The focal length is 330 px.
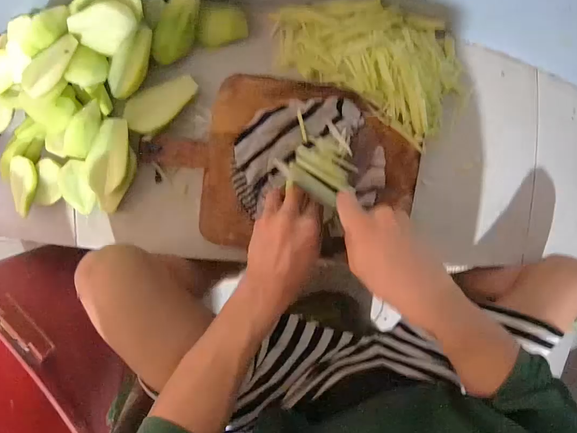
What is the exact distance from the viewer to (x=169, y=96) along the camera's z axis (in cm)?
41.1

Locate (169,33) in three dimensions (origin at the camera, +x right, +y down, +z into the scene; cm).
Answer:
(-16.3, -24.3, 37.3)

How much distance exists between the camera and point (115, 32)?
0.327 metres

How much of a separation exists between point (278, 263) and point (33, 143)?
1.426ft

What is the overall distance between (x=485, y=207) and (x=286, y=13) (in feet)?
1.466

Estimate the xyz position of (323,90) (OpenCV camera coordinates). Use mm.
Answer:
(44, -166, 411)

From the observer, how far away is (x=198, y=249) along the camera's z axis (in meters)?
0.469

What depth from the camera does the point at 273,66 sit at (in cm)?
42.8

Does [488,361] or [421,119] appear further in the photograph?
[421,119]

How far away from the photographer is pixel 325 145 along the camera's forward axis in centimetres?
41.8

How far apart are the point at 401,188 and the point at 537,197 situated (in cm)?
31.7

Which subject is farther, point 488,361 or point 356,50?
point 356,50

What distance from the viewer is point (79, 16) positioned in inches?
12.29

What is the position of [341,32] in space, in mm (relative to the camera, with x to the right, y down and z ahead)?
(69, -249, 392)

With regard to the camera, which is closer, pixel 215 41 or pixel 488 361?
pixel 488 361

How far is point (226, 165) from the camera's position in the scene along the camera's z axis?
0.426 m

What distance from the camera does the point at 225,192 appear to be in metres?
0.430

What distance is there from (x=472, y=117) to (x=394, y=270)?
343mm

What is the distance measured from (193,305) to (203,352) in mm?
131

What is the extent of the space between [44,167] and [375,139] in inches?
19.43

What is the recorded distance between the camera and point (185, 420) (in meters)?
0.259
